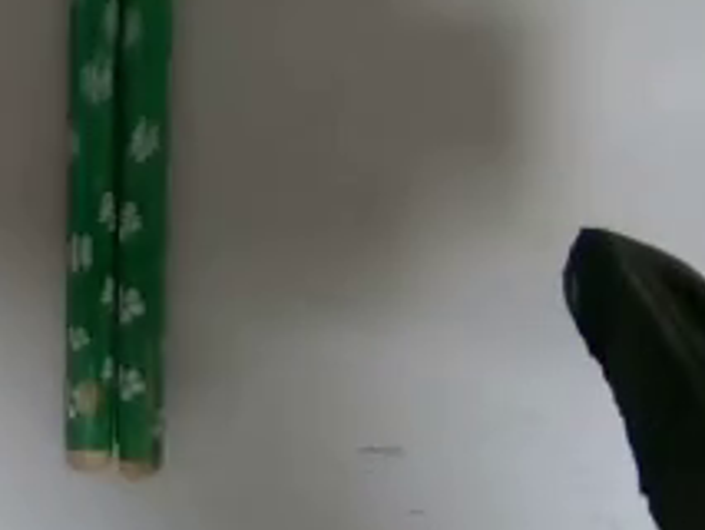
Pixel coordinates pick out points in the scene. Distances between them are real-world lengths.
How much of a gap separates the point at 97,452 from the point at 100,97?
0.06 m

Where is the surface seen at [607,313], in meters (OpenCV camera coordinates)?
(0.026, 0.005, 0.127)

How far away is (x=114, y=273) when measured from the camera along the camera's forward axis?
0.16 m

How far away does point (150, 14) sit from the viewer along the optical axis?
147 millimetres

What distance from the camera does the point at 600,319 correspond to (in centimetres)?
12.9

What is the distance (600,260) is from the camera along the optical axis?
0.13 meters

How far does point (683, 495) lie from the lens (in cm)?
11.1

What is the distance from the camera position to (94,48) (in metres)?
0.15

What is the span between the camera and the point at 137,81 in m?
0.15

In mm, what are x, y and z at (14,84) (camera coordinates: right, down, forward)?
(-48, -26, 151)

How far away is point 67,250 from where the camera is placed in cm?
15.4

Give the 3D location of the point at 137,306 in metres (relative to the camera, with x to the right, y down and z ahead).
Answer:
(-0.031, 0.006, 0.156)

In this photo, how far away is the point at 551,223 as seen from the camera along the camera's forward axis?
0.17 metres
